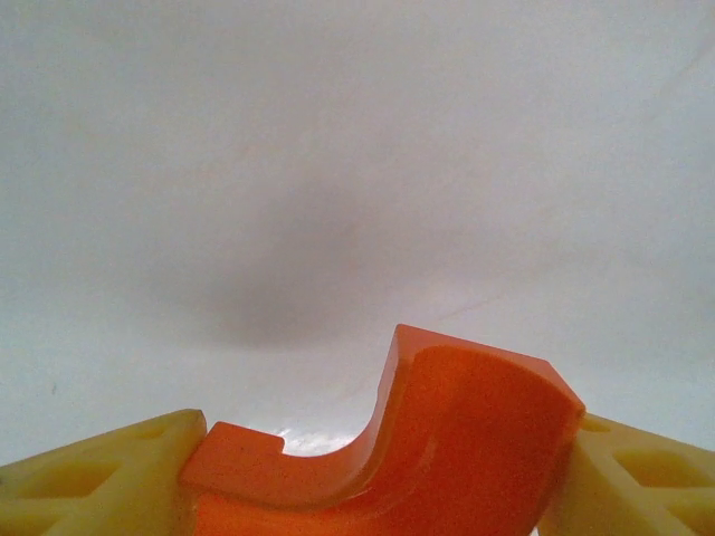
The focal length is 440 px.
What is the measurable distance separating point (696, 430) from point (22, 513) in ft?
0.712

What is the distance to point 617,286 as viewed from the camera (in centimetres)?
16.3

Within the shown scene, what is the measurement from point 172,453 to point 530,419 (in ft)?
0.204

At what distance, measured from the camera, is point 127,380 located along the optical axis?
0.147 m

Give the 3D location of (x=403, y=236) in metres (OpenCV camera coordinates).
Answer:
(0.016, -0.011, 0.152)

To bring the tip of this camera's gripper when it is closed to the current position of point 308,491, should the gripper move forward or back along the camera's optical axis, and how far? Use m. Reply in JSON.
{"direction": "back", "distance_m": 0.022}

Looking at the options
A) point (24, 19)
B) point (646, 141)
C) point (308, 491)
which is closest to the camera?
point (308, 491)

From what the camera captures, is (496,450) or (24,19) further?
(24,19)

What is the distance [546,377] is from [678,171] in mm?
136

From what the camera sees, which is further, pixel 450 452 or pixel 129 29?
pixel 129 29

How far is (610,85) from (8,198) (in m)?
0.204

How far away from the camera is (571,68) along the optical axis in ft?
0.498

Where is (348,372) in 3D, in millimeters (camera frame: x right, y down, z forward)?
(-4, 37, 155)

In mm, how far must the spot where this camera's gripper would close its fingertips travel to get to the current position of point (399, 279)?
68

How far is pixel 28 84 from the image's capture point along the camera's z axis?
0.436 ft

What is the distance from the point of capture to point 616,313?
0.164 m

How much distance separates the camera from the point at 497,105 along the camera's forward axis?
0.150 metres

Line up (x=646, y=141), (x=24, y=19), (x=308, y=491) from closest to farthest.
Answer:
(x=308, y=491) < (x=24, y=19) < (x=646, y=141)

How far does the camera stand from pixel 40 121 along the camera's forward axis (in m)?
0.135

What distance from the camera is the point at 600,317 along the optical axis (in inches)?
6.46

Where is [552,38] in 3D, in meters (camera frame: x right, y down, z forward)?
(0.067, -0.079, 0.150)

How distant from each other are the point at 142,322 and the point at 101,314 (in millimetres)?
13

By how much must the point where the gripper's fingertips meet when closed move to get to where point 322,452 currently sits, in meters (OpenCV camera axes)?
(-0.014, 0.032, 0.064)

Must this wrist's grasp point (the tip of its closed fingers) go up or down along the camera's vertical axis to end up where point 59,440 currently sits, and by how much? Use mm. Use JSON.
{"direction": "down", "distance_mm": 23}

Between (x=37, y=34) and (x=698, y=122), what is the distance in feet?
0.737

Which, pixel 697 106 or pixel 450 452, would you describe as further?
pixel 697 106

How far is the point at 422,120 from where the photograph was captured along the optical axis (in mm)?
148
